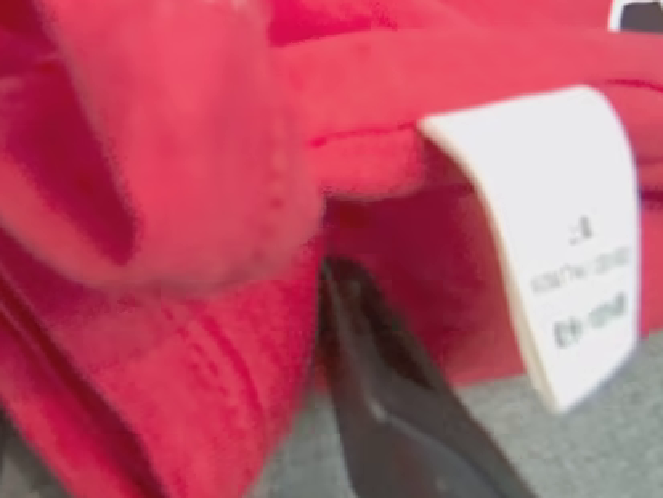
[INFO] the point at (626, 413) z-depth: 0.143 metres
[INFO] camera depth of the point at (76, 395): 0.078 metres
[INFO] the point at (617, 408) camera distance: 0.142 metres
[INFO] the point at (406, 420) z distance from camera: 0.080 metres
